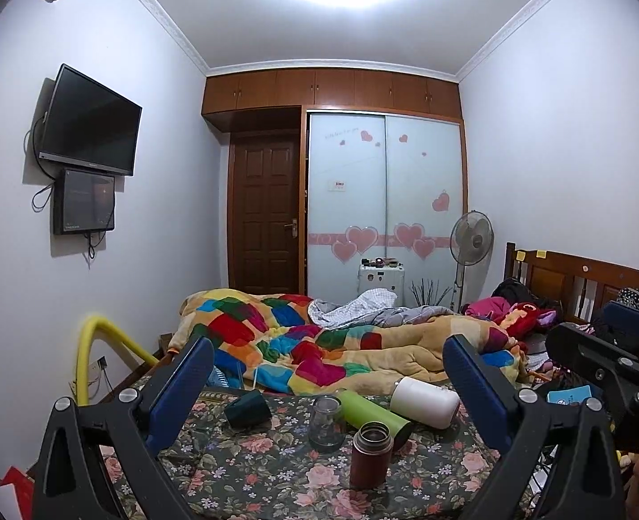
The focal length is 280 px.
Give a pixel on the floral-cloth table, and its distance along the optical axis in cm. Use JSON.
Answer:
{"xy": [257, 485], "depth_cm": 32.8}

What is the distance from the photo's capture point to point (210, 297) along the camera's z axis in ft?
3.785

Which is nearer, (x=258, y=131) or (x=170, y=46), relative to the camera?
(x=170, y=46)

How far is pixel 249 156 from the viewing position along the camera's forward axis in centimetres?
288.8

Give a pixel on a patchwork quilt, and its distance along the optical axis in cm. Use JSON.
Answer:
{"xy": [310, 342], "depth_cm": 97.3}

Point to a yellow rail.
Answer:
(84, 351)

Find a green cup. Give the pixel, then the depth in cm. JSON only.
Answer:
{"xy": [368, 411], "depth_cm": 45.5}

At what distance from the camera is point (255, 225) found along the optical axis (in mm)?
2983

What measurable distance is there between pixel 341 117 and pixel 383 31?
35.31 inches

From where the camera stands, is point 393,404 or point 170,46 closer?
point 393,404

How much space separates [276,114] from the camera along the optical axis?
240.4 cm

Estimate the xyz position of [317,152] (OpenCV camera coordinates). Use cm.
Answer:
(-2.6, -94.9, 230.6)

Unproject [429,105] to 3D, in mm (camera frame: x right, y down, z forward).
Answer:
(1037, -1473, 2168)

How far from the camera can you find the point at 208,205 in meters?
2.661

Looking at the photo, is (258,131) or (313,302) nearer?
(313,302)

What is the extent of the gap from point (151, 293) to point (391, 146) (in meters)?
2.282

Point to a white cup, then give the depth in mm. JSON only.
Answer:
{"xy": [424, 402], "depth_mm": 448}

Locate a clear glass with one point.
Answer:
[326,423]

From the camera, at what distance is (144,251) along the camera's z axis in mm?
1572

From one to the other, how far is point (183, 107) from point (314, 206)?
1.480m

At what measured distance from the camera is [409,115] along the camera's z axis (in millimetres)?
2187

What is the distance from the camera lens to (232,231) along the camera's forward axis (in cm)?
299.9

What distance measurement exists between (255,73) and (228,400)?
2687 millimetres
